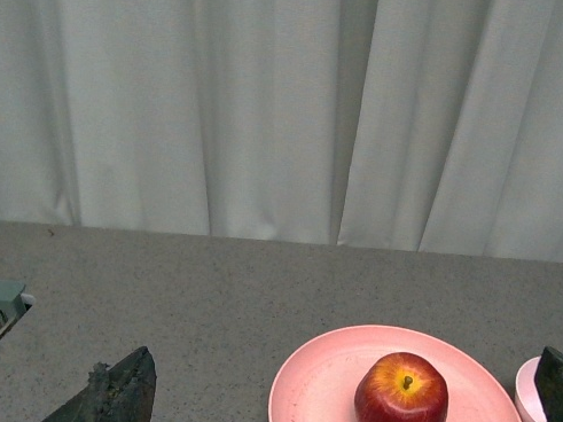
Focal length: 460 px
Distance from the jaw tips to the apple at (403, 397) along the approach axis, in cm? That'd be 19.4 centimeters.
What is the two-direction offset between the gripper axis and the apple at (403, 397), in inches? Move 3.0 inches right and 8.0 inches down.
